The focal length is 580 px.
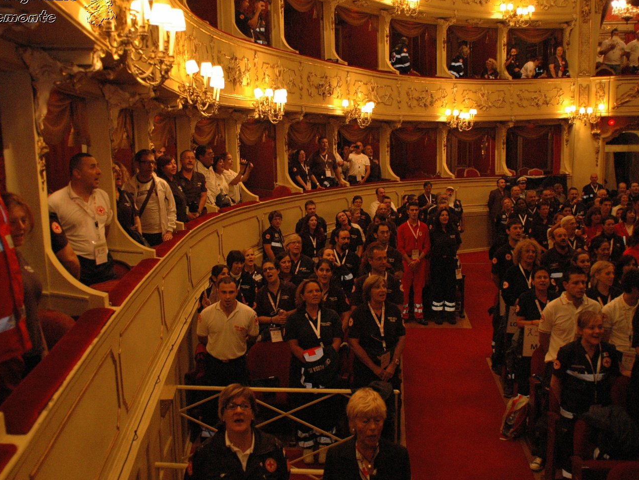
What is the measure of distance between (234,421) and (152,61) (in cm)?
296

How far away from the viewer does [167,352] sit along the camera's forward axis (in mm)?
5044

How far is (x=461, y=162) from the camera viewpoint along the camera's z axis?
68.3 feet

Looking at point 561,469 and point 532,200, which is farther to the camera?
point 532,200

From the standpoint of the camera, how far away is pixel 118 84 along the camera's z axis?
18.8 ft

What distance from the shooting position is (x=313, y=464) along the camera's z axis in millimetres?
5329

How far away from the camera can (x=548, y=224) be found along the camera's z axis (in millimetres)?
10737

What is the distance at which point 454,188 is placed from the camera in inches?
710

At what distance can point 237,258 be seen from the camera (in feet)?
20.7

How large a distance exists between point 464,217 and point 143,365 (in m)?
14.5

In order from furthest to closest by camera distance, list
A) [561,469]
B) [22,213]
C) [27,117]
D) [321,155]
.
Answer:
[321,155], [561,469], [27,117], [22,213]

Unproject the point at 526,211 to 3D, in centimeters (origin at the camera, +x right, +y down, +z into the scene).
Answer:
(386, -52, 1101)

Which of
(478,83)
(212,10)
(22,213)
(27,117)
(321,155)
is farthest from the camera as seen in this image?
(478,83)

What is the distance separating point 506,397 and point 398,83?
12.2m

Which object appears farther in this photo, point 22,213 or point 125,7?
point 125,7

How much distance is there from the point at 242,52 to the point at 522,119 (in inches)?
460

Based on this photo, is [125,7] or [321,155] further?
[321,155]

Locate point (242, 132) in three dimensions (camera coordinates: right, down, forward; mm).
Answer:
(-1609, -2251, 12242)

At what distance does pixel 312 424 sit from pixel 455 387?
2.64 meters

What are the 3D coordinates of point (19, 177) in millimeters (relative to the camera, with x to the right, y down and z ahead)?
(-1927, -399, 3722)

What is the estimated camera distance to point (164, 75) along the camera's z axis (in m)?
4.91

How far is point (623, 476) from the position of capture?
341cm

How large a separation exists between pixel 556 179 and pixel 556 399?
13035 mm
